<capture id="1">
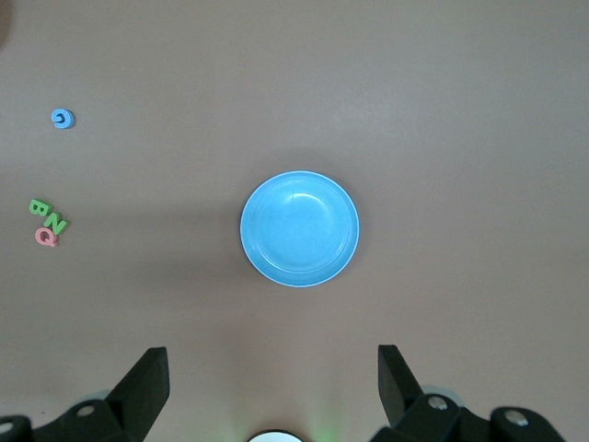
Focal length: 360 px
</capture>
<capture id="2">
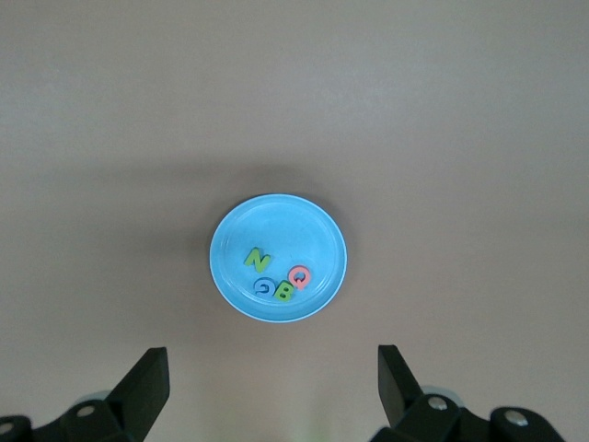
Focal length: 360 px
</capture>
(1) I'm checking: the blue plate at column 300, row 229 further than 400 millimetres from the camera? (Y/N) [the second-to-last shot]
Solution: Y.
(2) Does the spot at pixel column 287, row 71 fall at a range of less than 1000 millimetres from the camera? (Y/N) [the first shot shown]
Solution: Y.
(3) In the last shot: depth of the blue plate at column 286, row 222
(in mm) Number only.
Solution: 521
